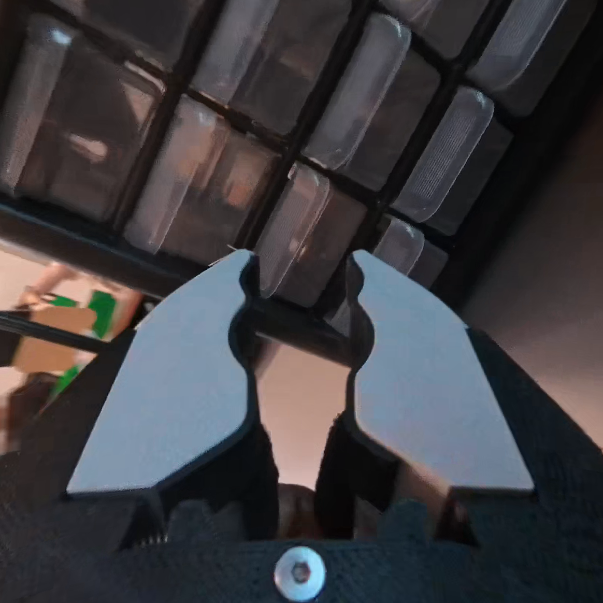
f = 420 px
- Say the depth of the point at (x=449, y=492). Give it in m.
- 0.063 m
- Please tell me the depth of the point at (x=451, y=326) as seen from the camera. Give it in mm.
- 94 mm
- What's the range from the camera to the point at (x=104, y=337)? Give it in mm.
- 1891 mm
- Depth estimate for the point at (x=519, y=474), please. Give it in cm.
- 6.5 cm
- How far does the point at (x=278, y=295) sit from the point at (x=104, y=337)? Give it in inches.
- 75.9 in
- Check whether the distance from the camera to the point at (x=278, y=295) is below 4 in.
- No
